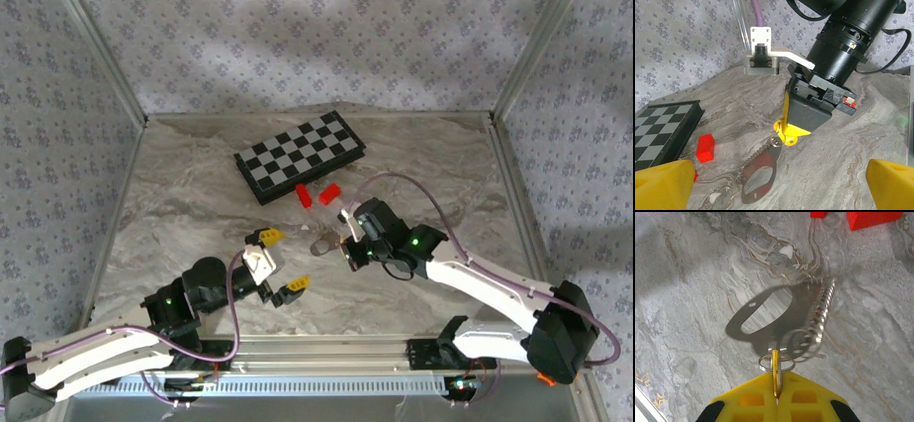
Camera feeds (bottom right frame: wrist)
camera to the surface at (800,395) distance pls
About 2.8 inches.
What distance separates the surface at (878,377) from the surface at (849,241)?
approx 6.9 inches
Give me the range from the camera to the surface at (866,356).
It's 7.8 inches away.
